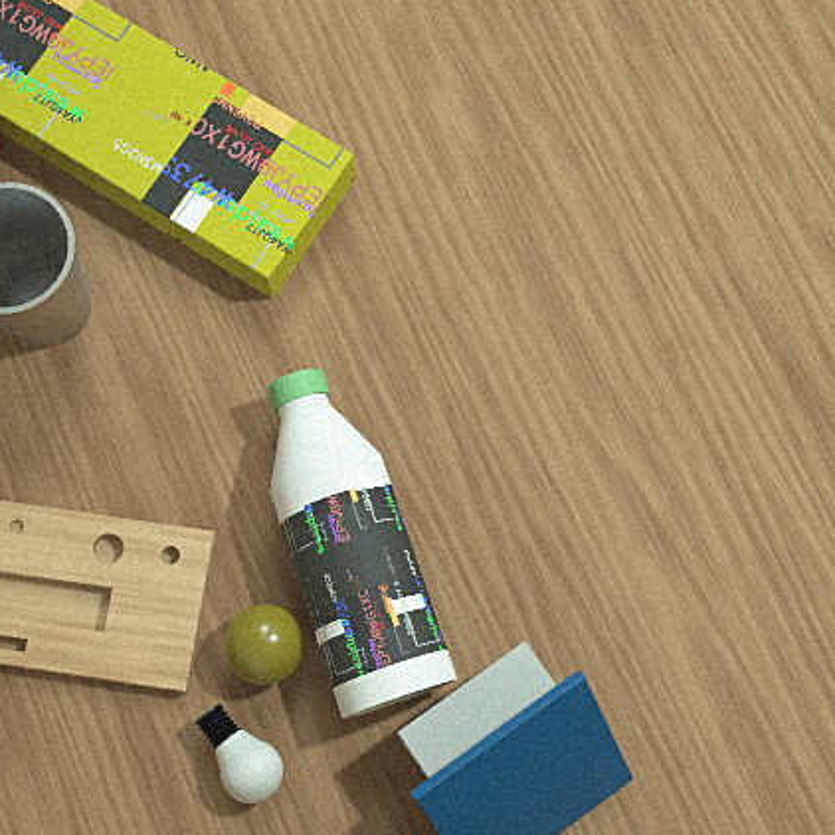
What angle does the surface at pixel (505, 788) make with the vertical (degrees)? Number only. 38
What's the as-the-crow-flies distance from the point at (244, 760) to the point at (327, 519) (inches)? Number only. 5
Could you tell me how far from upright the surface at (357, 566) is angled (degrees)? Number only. 89
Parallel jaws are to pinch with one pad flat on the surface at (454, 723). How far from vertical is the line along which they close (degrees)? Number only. 0
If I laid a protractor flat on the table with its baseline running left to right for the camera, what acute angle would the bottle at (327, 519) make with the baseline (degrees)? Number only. 71
